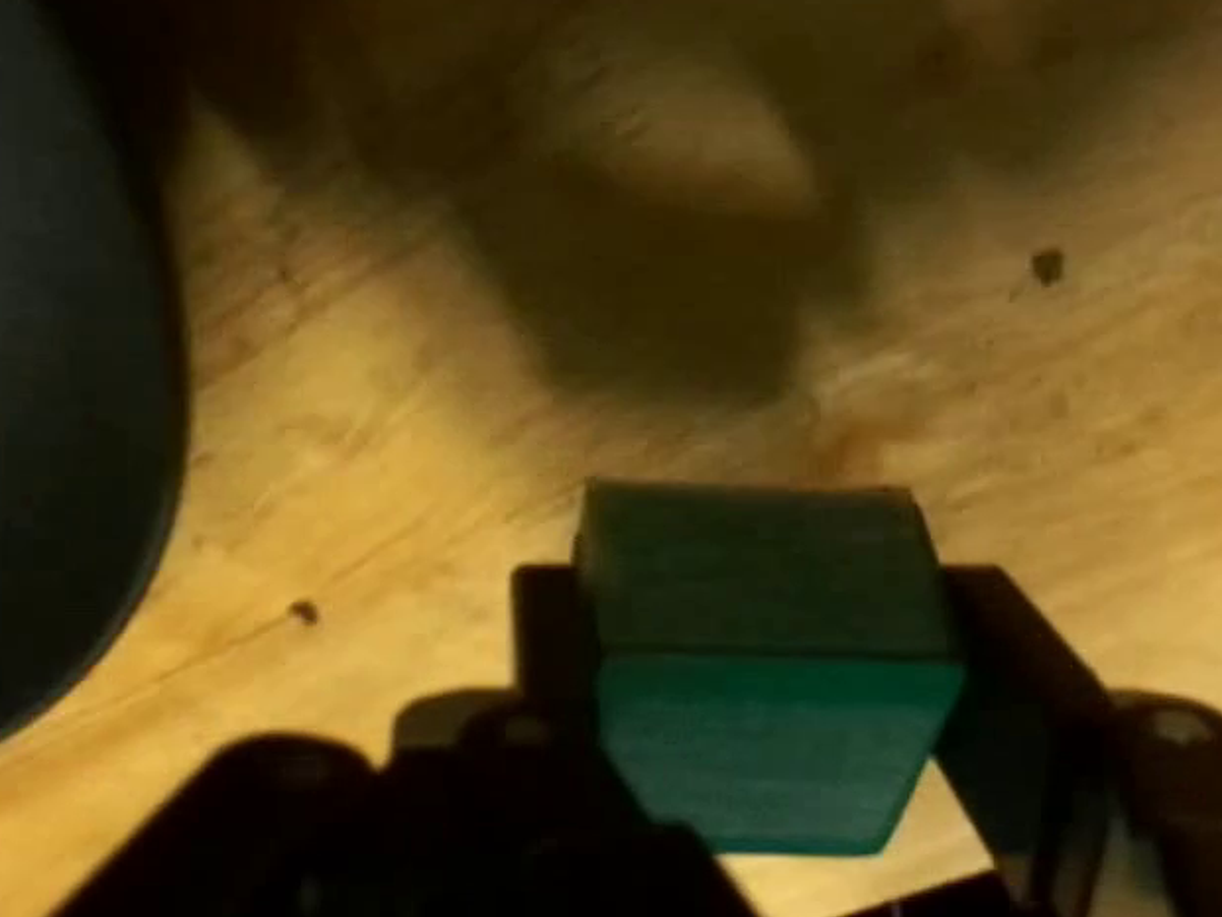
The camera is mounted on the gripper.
Q: How wide must the gripper open to fit around the green block (inches)?
A: 1.5 inches
Q: Estimate the distance from the camera to the green block. Answer in inches.
A: 6.0 inches
